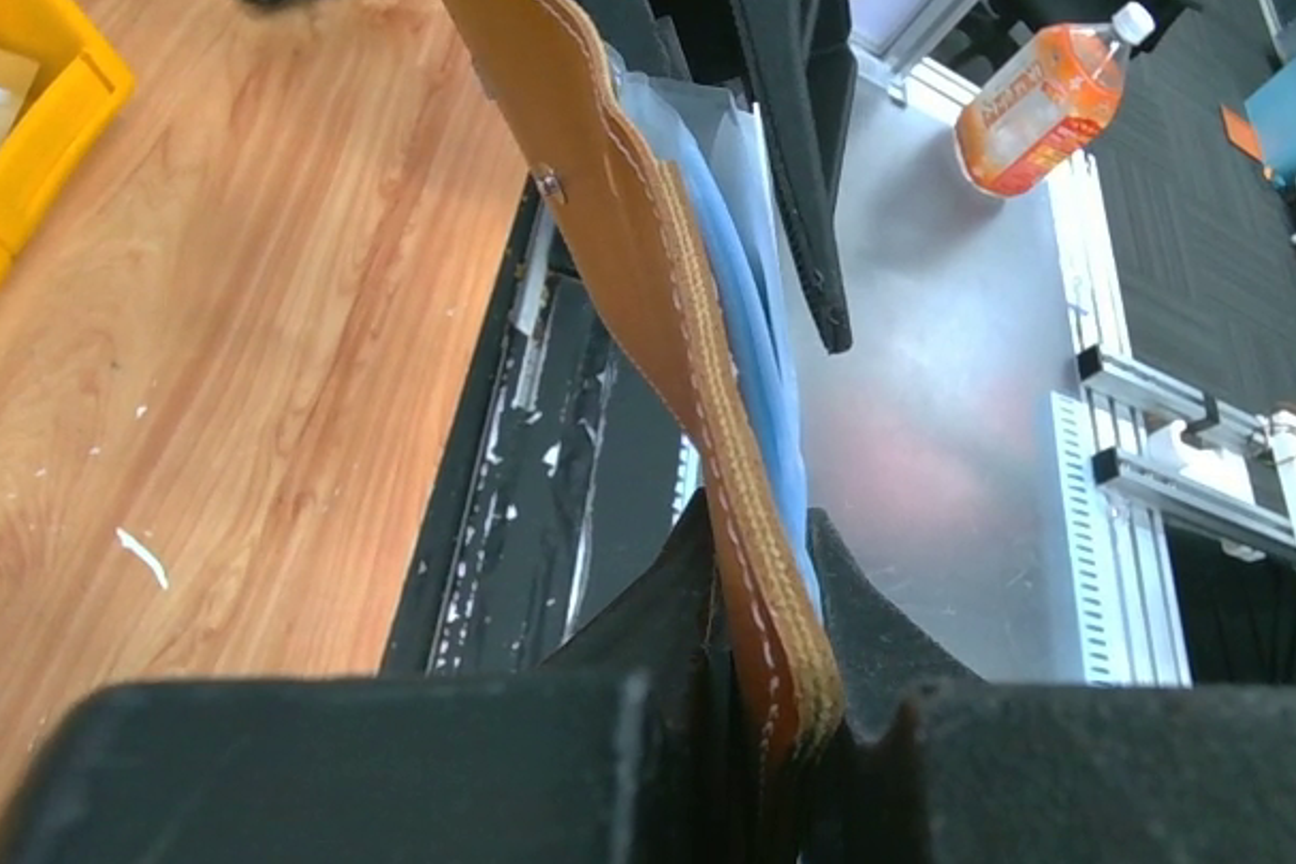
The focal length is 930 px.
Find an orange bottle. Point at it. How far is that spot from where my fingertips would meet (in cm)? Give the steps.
Where the fingertips would meet: at (774, 519), depth: about 14.9 cm
Orange bottle: at (1042, 107), depth: about 81.6 cm
Forward = object depth - fingertip depth = 81.6 - 14.9 = 66.7 cm
Right of the fingertips: about 23.5 cm
Down from the fingertips: about -28.2 cm
Straight-line distance = sqrt(forward^2 + right^2 + down^2) = sqrt(66.7^2 + 23.5^2 + (-28.2)^2) = 76.1 cm
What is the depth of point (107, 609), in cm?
39.0
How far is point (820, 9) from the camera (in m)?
0.17
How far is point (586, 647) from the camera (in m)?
0.09
